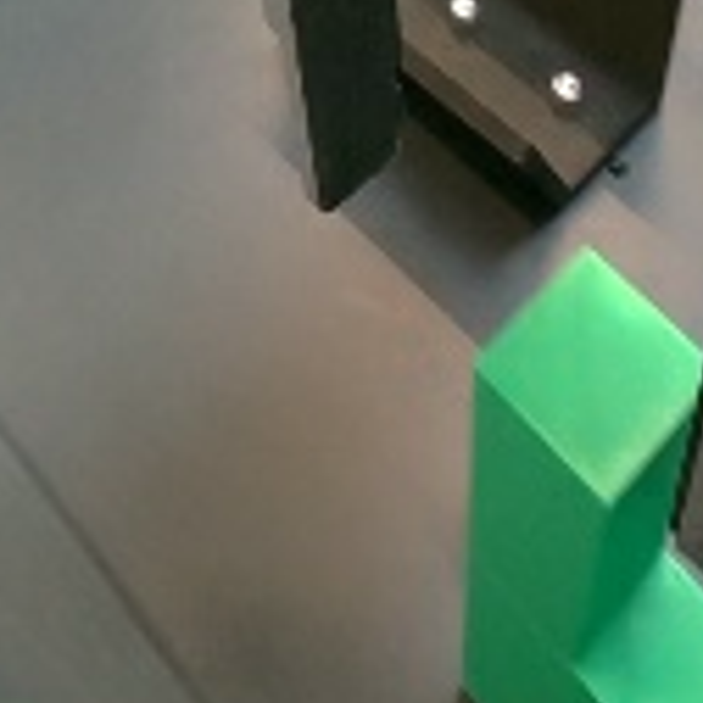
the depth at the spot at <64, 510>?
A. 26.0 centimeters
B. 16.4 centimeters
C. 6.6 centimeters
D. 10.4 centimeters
A
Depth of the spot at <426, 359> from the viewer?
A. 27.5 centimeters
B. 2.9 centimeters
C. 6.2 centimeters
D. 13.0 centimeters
A
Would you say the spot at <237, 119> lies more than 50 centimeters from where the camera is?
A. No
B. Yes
A
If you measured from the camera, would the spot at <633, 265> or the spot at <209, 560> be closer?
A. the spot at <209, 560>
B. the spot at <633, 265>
A
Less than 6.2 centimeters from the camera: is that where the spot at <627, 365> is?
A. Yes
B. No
B
